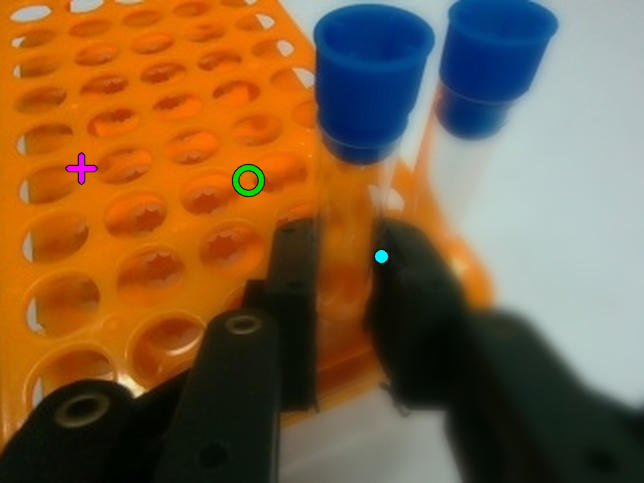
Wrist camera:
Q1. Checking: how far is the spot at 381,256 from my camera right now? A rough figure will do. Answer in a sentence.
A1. The spot at 381,256 sits about 87 millimetres away.

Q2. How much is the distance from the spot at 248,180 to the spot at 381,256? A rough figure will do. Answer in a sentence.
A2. They're about 65 millimetres apart.

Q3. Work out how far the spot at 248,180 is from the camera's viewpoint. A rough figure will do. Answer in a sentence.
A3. The spot at 248,180 sits about 137 millimetres away.

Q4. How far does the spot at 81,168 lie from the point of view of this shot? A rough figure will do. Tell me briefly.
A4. 137 millimetres from the camera.

